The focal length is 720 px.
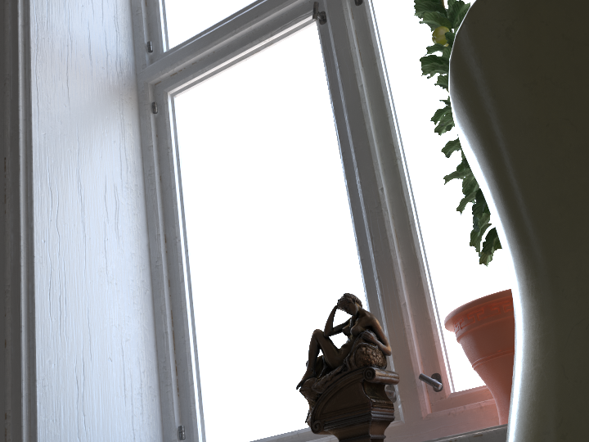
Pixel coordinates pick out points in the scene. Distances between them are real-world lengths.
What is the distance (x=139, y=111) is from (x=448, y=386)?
1.23 m

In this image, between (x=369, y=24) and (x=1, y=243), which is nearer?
(x=1, y=243)

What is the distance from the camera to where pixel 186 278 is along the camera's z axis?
6.41 ft

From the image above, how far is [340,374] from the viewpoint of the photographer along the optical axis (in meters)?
1.38

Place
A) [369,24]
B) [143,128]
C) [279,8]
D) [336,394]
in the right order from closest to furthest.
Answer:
[336,394], [369,24], [279,8], [143,128]

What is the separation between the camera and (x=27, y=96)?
72.2 inches

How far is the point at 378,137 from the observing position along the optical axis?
5.60ft

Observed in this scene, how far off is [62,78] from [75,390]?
818mm

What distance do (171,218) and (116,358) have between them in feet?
1.43

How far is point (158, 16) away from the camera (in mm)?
2277

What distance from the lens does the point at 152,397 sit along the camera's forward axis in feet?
5.96

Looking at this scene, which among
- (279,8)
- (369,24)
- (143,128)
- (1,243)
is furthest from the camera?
(143,128)

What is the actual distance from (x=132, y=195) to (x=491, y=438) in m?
1.23

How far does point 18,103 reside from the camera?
181 cm

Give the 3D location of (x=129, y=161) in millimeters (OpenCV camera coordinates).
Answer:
(-454, -163, 2051)

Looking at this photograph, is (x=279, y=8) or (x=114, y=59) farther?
(x=114, y=59)

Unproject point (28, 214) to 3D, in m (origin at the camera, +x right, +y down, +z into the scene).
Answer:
(-0.61, -0.01, 1.71)

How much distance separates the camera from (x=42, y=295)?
5.40ft

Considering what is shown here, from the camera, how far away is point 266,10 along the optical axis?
6.50 ft

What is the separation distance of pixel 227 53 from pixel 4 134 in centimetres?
63

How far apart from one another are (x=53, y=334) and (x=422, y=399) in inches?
32.4

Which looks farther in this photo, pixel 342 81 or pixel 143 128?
pixel 143 128

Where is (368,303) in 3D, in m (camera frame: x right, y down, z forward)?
(0.17, 0.18, 1.61)
